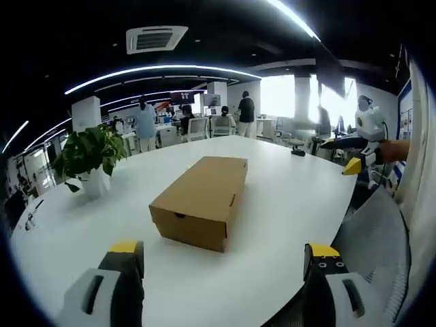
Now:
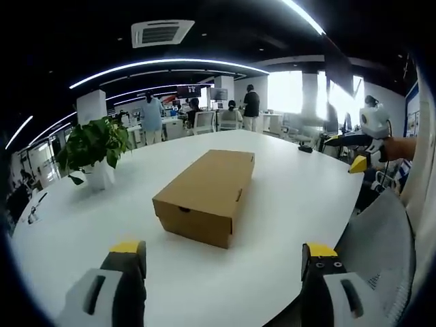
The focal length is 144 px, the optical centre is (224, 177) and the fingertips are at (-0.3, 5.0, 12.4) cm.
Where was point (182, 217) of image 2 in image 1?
[178, 223]
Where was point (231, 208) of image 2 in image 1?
[225, 213]
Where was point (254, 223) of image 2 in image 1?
[248, 227]
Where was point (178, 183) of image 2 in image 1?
[173, 190]
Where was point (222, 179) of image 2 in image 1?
[216, 185]
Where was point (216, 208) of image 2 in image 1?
[211, 213]
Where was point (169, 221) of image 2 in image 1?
[165, 227]
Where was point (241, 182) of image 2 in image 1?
[234, 187]
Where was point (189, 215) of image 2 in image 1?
[185, 221]
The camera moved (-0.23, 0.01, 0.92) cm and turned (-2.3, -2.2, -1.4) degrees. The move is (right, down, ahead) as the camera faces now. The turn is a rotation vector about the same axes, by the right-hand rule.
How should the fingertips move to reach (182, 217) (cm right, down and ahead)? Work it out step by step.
Same point in image 1: (178, 223)
Lens distortion: small
With the camera's turn undone = (178, 223) rotated by (2.3, 2.2, 1.4) degrees = (184, 215)
Parallax in x = 184 - 182 = 2 px, too small to triangulate
Estimated depth ~ 24.0 cm
Right of the camera ~ -7.4 cm
Down from the camera ~ 7.0 cm
From the fingertips = (right, down, depth) - fingertips = (-7.4, 7.0, 24.0) - (-0.3, 5.0, 12.4) = (-7.1, 2.0, 11.6) cm
Is that point where the fingertips would close? no
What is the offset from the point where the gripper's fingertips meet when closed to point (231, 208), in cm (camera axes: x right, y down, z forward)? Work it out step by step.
Same point in image 1: (225, 213)
Lens distortion: small
With the camera's turn undone = (225, 213) rotated by (2.3, 2.2, 1.4) degrees = (230, 207)
Parallax in x = 230 - 231 = -1 px, too small to triangulate
Estimated depth ~ 22.3 cm
Right of the camera = (x - centre x) * depth / focal length = (231 - 224) * 22.3 / 144 = 1.1 cm
Down from the camera = (y - centre y) * depth / focal length = (208 - 177) * 22.3 / 144 = 4.8 cm
From the fingertips = (right, down, depth) - fingertips = (1.1, 4.8, 22.3) - (-0.3, 5.0, 12.4) = (1.4, -0.2, 9.9) cm
Is that point where the fingertips would close? no
